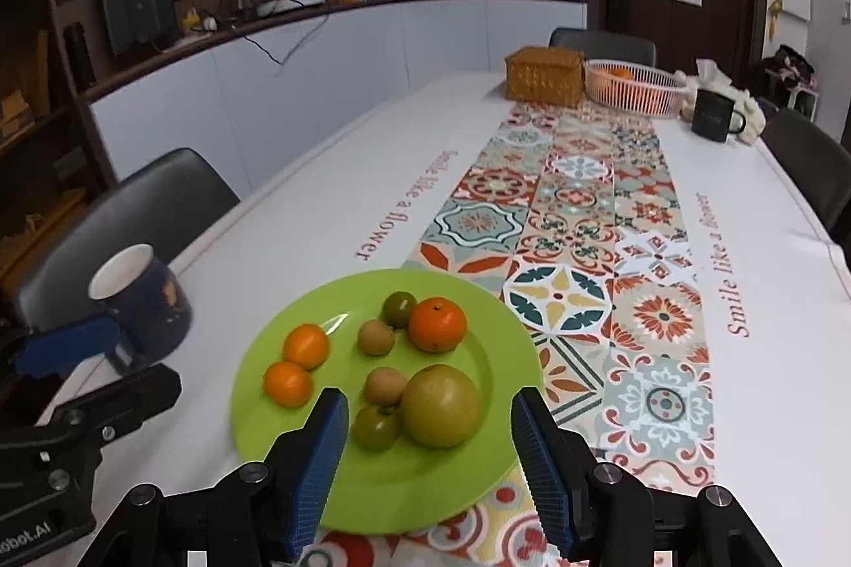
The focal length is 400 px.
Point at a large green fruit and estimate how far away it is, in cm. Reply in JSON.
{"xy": [440, 406], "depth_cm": 21.7}
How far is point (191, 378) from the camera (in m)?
0.295
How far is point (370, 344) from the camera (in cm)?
28.5
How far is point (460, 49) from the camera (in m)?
1.661
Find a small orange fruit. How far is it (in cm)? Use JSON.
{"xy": [307, 345], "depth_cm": 27.6}
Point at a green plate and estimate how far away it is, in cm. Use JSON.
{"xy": [404, 487], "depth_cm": 21.1}
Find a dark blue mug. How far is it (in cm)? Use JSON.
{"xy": [135, 286], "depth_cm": 26.8}
